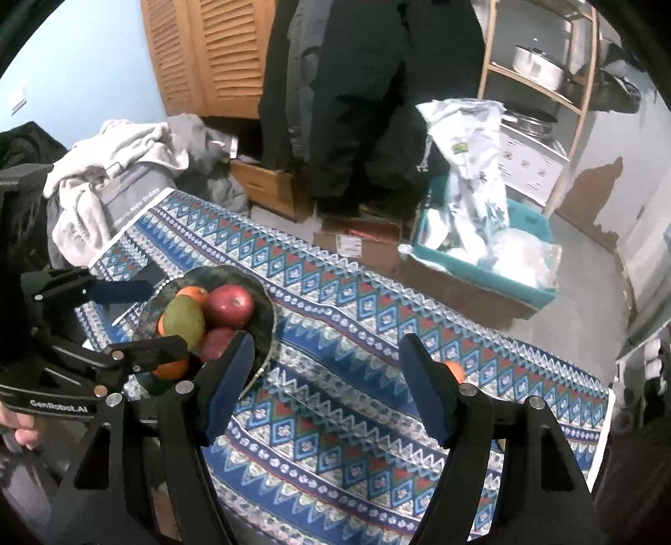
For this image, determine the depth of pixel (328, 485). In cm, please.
23.6 cm.
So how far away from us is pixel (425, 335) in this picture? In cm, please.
35.1 cm.
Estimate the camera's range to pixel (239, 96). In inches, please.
25.6 in.
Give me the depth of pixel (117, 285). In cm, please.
14.7 cm.
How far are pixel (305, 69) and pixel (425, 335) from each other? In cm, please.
56.0 cm.
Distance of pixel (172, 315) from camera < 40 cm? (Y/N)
Y.
